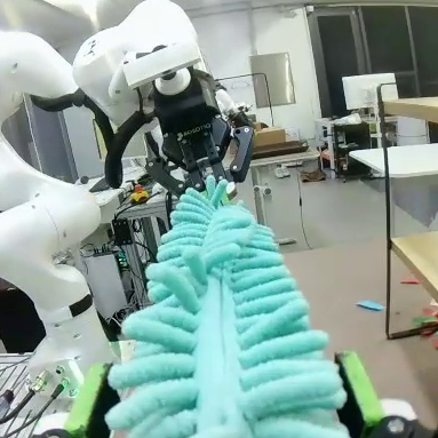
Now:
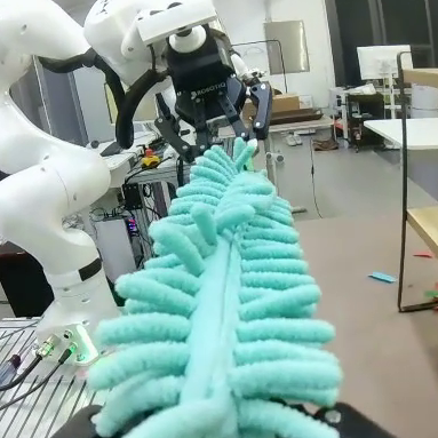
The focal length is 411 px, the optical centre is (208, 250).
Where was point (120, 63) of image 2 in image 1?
[108, 104]
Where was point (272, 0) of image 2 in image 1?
[257, 33]
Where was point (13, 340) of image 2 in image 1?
[5, 375]
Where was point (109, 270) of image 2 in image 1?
[100, 306]
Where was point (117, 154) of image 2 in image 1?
[106, 190]
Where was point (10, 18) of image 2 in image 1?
[2, 57]
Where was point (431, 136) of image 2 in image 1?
[415, 164]
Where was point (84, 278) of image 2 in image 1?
[74, 314]
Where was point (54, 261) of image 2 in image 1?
[45, 297]
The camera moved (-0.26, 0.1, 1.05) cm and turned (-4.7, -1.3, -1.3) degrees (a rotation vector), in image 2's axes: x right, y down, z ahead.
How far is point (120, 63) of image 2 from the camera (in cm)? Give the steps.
In image 1: (108, 104)
Lens distortion: too large to triangulate
Depth ≈ 49.4 cm
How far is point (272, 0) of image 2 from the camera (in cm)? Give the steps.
In image 1: (257, 33)
Lens distortion: too large to triangulate
Depth ≈ 517.3 cm
